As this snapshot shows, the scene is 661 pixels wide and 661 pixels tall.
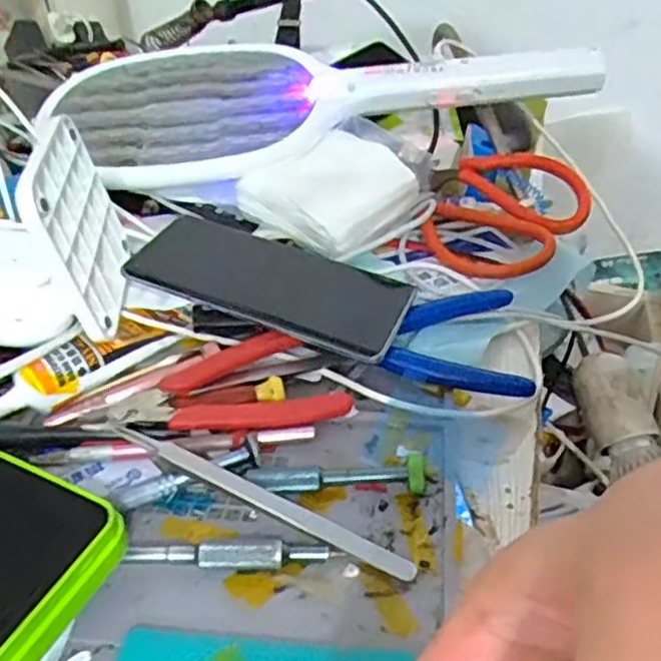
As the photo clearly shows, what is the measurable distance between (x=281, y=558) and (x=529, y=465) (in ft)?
0.43

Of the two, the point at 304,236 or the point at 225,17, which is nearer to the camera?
the point at 304,236

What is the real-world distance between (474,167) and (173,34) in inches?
15.01

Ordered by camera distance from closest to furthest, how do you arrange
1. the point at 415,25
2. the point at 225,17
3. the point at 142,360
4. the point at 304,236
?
the point at 142,360
the point at 304,236
the point at 225,17
the point at 415,25

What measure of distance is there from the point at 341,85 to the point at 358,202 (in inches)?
3.78

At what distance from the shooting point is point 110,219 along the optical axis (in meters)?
0.41

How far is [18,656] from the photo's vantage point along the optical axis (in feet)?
0.77

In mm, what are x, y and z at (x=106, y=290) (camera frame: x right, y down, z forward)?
(-123, -22, 379)

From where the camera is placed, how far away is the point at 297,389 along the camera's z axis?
37.7 centimetres

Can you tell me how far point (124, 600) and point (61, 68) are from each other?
50.9cm

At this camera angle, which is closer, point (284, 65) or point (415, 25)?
point (284, 65)

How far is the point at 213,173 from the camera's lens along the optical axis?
46.8 centimetres

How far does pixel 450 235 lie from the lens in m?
0.49

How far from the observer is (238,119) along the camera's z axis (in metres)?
0.50

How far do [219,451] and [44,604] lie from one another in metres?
0.11

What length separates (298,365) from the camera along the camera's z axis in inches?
14.96

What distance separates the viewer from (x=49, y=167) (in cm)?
33.9

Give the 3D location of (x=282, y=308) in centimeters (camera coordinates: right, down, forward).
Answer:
(-3.1, -1.4, 45.2)

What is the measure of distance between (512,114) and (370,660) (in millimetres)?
479

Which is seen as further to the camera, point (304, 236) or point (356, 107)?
point (356, 107)

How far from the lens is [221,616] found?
0.896ft

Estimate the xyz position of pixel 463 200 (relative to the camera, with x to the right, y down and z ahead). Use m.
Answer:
(0.099, -0.097, 0.514)

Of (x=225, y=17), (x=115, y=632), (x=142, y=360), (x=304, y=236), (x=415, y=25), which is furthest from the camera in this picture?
(x=415, y=25)
